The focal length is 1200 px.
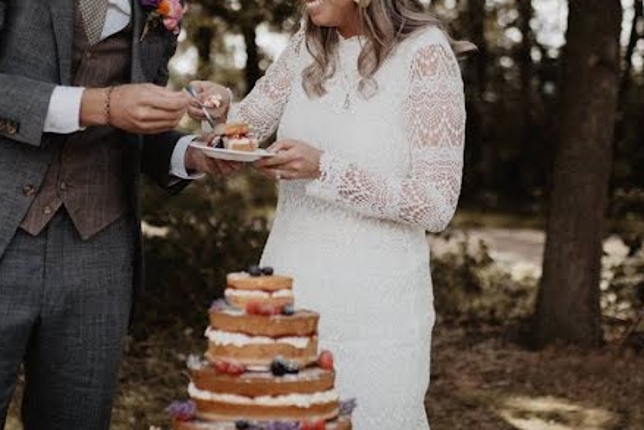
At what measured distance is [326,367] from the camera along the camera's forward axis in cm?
255

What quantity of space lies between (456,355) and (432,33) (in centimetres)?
509

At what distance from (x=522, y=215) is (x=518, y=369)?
13.3 metres

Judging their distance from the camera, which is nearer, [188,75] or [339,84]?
[339,84]

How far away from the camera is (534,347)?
8374 mm

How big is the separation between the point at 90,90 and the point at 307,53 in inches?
45.5

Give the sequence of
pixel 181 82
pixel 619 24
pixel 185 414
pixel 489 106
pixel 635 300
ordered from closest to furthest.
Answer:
pixel 185 414 → pixel 619 24 → pixel 635 300 → pixel 181 82 → pixel 489 106

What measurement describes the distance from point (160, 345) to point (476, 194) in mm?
14842

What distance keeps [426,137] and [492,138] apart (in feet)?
66.7

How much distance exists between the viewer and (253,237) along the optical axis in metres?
9.39

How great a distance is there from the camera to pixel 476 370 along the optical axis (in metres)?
8.10

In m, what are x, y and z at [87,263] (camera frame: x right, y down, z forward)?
(-0.61, 0.13, 3.12)

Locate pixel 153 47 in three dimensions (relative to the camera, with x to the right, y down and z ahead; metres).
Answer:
(-0.47, -0.46, 3.29)

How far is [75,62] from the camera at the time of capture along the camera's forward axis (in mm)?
3158

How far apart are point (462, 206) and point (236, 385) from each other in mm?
19340

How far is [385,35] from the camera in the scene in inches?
144

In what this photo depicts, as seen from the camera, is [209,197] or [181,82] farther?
[181,82]

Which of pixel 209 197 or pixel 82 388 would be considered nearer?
pixel 82 388

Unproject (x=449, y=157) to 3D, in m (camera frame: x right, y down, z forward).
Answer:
(0.36, -0.16, 3.46)

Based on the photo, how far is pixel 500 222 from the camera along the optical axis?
19.5 m

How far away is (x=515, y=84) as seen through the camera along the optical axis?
26.1 metres

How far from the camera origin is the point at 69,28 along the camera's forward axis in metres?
3.08

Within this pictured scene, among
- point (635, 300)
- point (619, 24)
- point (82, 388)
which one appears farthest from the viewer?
point (635, 300)
